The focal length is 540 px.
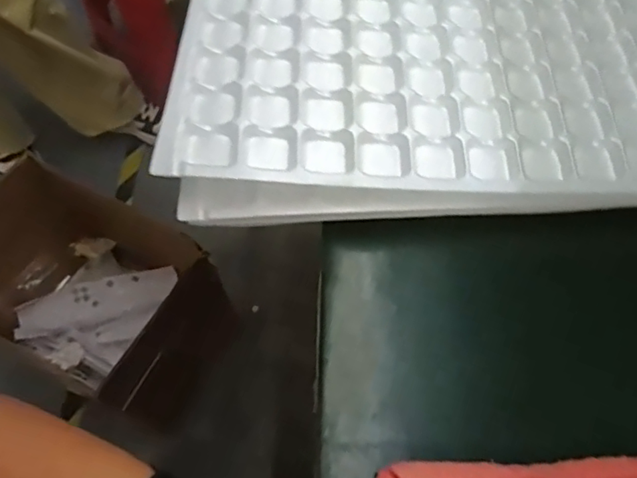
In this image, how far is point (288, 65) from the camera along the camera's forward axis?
1.538ft

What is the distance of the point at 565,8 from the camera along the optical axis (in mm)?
499

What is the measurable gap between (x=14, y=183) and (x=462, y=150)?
774 millimetres

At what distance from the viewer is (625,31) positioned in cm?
48.3

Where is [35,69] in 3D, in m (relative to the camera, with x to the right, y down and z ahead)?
(-0.575, -0.349, 1.137)

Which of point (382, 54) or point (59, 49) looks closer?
point (382, 54)

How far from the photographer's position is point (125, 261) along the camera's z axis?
3.854ft

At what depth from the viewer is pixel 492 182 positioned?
0.417 m

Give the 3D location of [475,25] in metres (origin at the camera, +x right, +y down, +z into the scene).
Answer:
(0.150, -0.204, 0.487)

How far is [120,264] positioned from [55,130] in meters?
0.398

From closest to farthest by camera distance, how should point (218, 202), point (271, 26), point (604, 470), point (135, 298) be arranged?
point (604, 470) → point (218, 202) → point (271, 26) → point (135, 298)

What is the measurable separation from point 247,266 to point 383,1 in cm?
81.3

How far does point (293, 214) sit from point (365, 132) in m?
0.088

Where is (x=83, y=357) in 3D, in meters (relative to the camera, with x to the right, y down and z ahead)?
(-0.438, 0.221, 1.076)

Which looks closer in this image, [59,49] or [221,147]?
[221,147]

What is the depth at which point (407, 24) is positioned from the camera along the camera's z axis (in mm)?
481

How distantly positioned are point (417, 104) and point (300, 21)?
13.2cm

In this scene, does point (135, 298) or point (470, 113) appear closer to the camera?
point (470, 113)

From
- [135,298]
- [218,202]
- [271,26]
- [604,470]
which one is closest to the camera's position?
[604,470]

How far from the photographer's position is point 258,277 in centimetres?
120.7

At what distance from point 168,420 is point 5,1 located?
81.8 cm

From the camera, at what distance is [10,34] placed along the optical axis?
1063 mm

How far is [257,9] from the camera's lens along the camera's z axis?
0.490 meters
